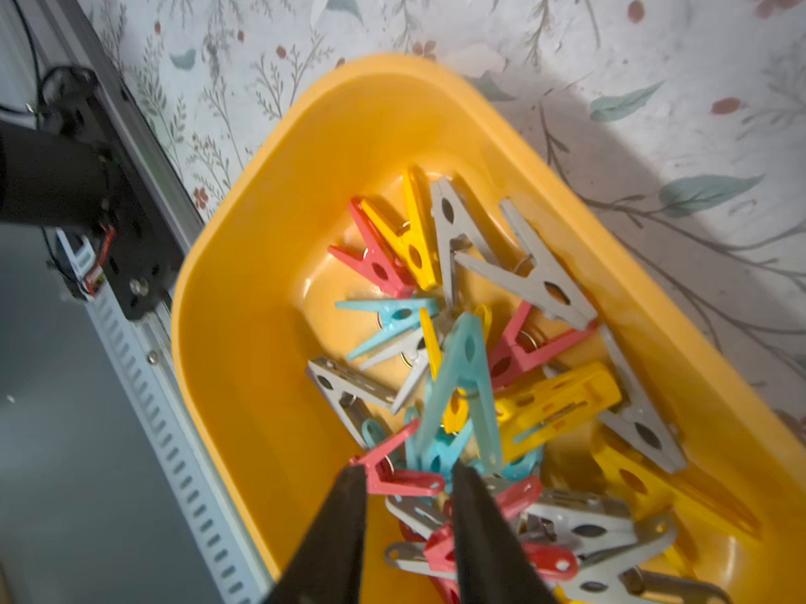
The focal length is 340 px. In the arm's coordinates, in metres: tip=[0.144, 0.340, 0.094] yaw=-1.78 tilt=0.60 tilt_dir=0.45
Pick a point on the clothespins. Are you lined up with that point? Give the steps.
Clothespins: at (529, 293)
Spot straight below the gripper: (460, 421)
Error right in the image ~ 0.028 m
Error up in the image ~ 0.052 m
Image right, in the arm's axes = (cos(yaw), sin(yaw)) = (cos(-1.78), sin(-1.78)) = (-0.208, -0.978)
Image up, in the arm's axes = (-sin(yaw), cos(yaw)) = (0.978, -0.208)
Move = error right * image right + error up * image up = 0.028 * (-0.208, -0.978) + 0.052 * (0.978, -0.208) = (0.045, -0.038) m
Goal = tip + move = (0.144, 0.340) + (0.045, -0.038) = (0.189, 0.302) m
Distance to move = sqrt(0.045**2 + (-0.038)**2) = 0.059 m
Lined up (within 0.02 m)? 0.059 >= 0.02, so no
